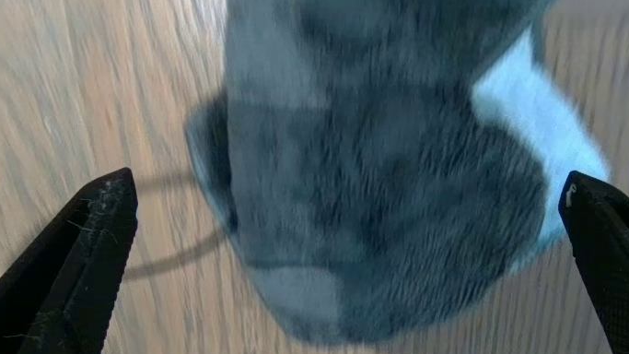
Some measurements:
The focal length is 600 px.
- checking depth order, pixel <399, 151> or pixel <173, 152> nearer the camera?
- Pixel <399, 151>
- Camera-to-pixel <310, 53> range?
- About 168 millimeters
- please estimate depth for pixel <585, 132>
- About 213 millimeters
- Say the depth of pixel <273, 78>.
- About 173 millimeters
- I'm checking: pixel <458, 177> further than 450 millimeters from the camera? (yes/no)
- No
